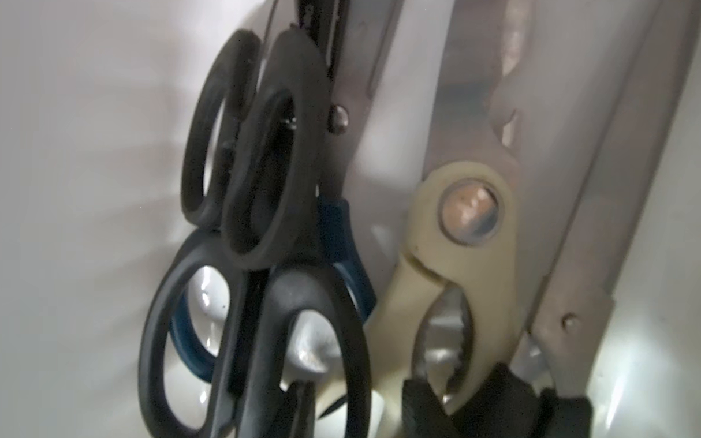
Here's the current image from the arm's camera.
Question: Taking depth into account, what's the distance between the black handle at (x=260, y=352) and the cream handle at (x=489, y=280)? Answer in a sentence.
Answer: The estimated distance from the cream handle at (x=489, y=280) to the black handle at (x=260, y=352) is 62mm.

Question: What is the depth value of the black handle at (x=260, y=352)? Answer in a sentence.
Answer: The black handle at (x=260, y=352) has a depth from the camera of 108mm.

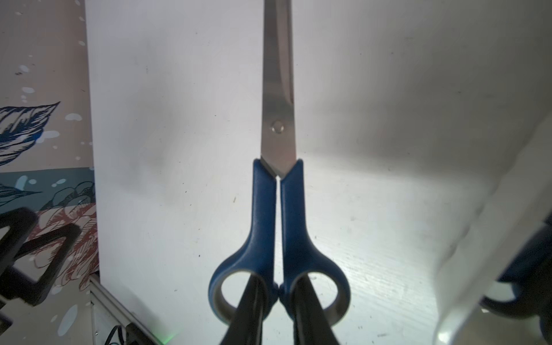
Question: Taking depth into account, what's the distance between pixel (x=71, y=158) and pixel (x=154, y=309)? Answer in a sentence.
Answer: The estimated distance from pixel (x=154, y=309) to pixel (x=71, y=158) is 377mm.

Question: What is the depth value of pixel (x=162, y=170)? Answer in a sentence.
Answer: Pixel (x=162, y=170) has a depth from the camera of 296mm.

